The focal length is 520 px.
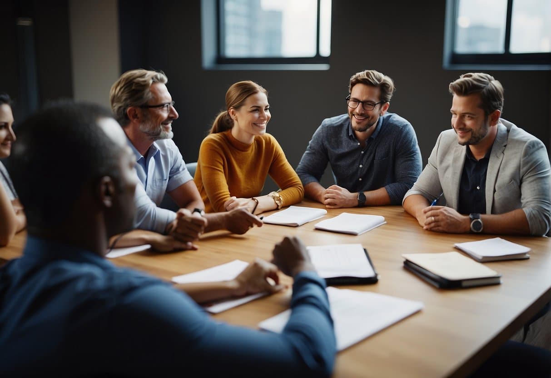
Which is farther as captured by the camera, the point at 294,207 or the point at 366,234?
the point at 294,207

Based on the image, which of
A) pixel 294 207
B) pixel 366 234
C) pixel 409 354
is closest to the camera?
pixel 409 354

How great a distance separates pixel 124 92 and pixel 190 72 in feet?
8.65

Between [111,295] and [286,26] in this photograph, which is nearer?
[111,295]

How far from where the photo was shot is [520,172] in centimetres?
215

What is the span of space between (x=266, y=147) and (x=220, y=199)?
505 millimetres

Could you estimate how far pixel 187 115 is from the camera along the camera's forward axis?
16.2 ft

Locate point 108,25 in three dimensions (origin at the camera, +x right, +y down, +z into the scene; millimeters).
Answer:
(-1518, -1491, 4770)

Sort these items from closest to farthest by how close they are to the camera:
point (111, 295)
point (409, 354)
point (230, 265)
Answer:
point (111, 295)
point (409, 354)
point (230, 265)

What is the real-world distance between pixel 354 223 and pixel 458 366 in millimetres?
1153

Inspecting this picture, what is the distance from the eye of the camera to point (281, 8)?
4.48m

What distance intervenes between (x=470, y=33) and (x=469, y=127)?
1752 millimetres

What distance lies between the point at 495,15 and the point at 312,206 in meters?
2.08

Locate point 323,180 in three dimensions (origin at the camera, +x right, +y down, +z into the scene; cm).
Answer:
(39, -7, 427)

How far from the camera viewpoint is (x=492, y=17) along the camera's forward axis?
358cm

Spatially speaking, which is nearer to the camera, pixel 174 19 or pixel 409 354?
pixel 409 354

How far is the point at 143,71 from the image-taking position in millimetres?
2367

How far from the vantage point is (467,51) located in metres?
3.70

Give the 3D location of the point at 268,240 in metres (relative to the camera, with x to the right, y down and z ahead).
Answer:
(-0.02, 0.19, 1.92)

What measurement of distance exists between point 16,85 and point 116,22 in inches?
42.8

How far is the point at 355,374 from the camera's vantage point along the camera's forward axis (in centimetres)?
98

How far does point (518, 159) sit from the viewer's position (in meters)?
2.14

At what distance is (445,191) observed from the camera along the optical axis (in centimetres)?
241
